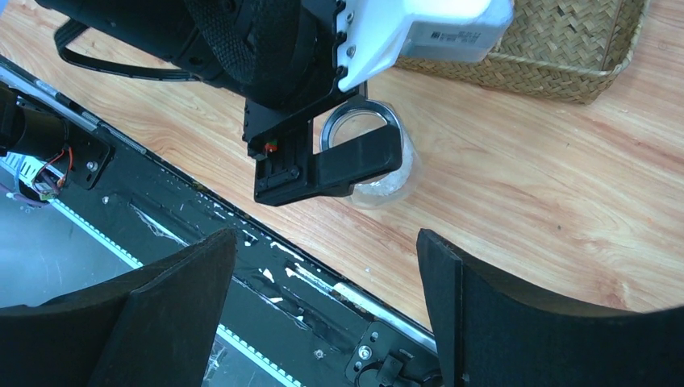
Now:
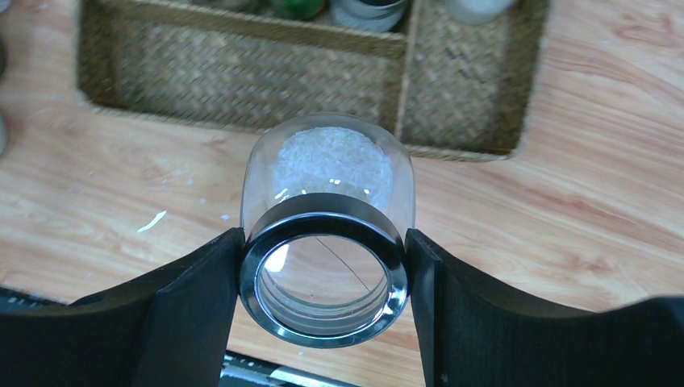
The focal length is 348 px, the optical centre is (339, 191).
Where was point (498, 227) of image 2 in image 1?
[599, 178]
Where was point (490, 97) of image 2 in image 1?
[600, 50]
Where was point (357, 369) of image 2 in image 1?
[420, 303]
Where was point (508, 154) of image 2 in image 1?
[612, 70]
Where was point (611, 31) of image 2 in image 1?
out of view
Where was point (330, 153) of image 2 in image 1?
out of view
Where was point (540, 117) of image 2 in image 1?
[658, 72]
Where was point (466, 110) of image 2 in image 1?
[572, 59]
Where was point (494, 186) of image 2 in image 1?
[598, 135]
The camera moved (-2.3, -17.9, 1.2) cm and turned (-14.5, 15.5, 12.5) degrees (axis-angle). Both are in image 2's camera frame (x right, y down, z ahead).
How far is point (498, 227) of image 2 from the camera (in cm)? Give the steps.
Same point in image 1: (599, 178)
Lens distortion: small
Corrected for the turn = (599, 178) rotated by (14.5, -15.5, -12.5) degrees = (468, 53)
Parallax in y = 53 - 227 = -174 px
Pixels from centre = 53 - 191 = -138 px
Depth = (focal length × move down - pixels from centre × move ahead) / parallax = (348 × (-17.9) - (-138) × 1.2) / (-174) = (-6229.2 - (-165.6)) / (-174) = -6063.6 / (-174) = 34.8 cm
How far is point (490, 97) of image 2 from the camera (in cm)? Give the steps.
Same point in image 1: (600, 50)
Lens distortion: small
Corrected for the turn = (600, 50) rotated by (14.5, -15.5, -12.5) degrees = (459, -82)
Parallax in y = -82 - 97 = -179 px
Pixels from centre = -82 - 191 = -273 px
Depth = (focal length × move down - pixels from centre × move ahead) / parallax = (348 × (-17.9) - (-273) × 1.2) / (-179) = (-6229.2 - (-327.6)) / (-179) = -5901.6 / (-179) = 33.0 cm
